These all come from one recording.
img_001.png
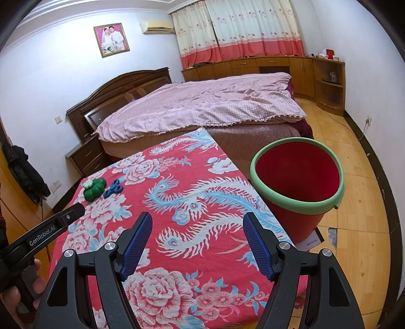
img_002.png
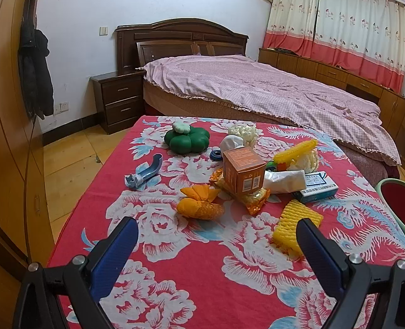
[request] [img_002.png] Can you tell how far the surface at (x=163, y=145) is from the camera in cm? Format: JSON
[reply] {"estimate_cm": 40.3}
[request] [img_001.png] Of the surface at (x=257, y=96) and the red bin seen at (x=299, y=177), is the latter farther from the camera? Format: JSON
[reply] {"estimate": false}
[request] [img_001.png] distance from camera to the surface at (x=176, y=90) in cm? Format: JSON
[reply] {"estimate_cm": 206.5}
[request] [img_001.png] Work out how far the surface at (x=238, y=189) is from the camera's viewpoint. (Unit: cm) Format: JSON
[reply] {"estimate_cm": 28.7}
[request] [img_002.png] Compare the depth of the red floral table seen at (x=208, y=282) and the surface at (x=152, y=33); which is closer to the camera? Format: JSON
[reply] {"estimate": "red floral table seen at (x=208, y=282)"}
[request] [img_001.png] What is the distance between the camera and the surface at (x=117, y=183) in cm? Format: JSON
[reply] {"estimate_cm": 41.9}
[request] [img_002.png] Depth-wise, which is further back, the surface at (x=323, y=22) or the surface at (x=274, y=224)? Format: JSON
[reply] {"estimate": "surface at (x=323, y=22)"}
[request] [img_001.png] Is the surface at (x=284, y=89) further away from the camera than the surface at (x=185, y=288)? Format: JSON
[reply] {"estimate": true}
